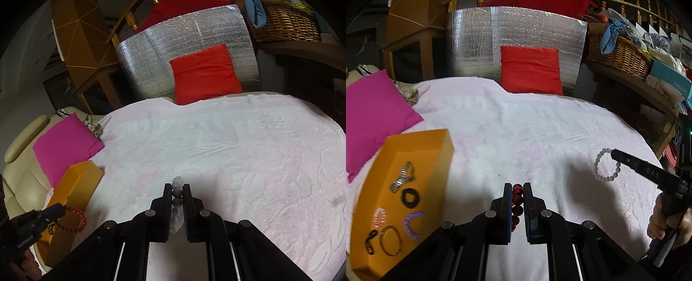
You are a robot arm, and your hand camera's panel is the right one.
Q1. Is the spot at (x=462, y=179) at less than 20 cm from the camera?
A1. no

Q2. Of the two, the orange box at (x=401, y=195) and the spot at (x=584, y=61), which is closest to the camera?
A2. the orange box at (x=401, y=195)

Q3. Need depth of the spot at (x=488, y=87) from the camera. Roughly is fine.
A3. 60 cm

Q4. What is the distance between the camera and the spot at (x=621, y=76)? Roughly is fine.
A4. 57 cm

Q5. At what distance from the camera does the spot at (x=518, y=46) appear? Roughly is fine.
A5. 82 cm

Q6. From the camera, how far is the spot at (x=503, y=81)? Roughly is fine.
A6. 79 cm

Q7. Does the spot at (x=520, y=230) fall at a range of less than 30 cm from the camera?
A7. yes

